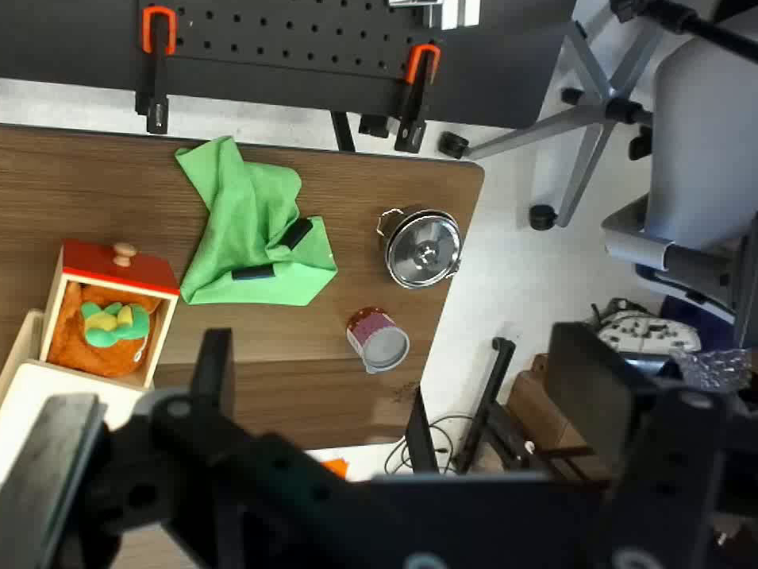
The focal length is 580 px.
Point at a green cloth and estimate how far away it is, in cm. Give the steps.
Location: (247, 190)
Opposite edges: (254, 162), (260, 303)
Size in pixels = √((260 - 254)² + (303 - 162)²) = 141 px
Real size ≈ 16.7 cm
Depth = focal length · real size / size in pixels = 580 · 16.7 / 141 = 68.7 cm
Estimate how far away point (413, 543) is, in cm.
7.1
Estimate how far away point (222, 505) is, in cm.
9.4
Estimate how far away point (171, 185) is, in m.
0.624
